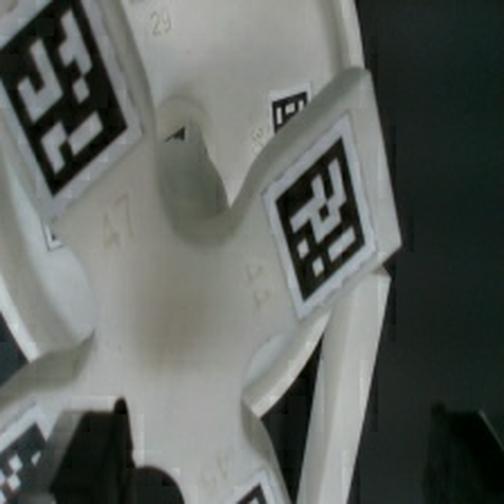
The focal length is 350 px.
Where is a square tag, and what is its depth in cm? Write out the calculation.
Pixel: (318, 210)
Edges: (273, 228), (367, 207)
Span in pixels = sqrt((367 - 273)**2 + (228 - 207)**2) = 96 px
True span ~ 2.7 cm
Distance from the camera = focal length * true span / span in pixels = 350 * 2.7 / 96 = 9.8 cm
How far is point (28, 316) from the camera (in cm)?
19.4
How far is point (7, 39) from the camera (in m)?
0.073
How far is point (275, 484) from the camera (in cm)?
11.3
